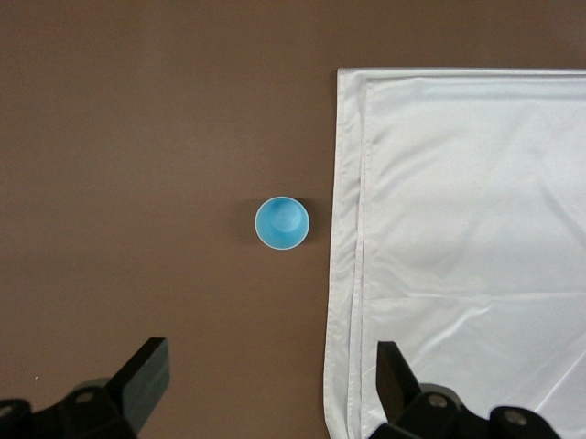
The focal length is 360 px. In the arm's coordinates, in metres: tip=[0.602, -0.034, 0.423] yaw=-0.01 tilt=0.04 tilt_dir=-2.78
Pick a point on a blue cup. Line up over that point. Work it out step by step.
Blue cup: at (281, 221)
Spot straight below the gripper: (299, 237)
Gap right in the picture ≈ -0.030 m
Gap up in the picture ≈ 0.022 m
Picture right, in the arm's axes = (cos(yaw), sin(yaw)) = (cos(-0.01), sin(-0.01)) = (1.000, -0.010)
Picture up, in the arm's axes = (-sin(yaw), cos(yaw)) = (0.010, 1.000)
Move = gap right × picture right + gap up × picture up = -0.030 × (1.000, -0.010) + 0.022 × (0.010, 1.000) = (-0.030, 0.022) m
Target = tip + move = (0.602, -0.034) + (-0.030, 0.022) = (0.572, -0.012) m
Length of the move = √((-0.030)² + 0.022²) = 0.037 m
Already lined up (within 0.02 m)? 0.037 ≥ 0.02, so no
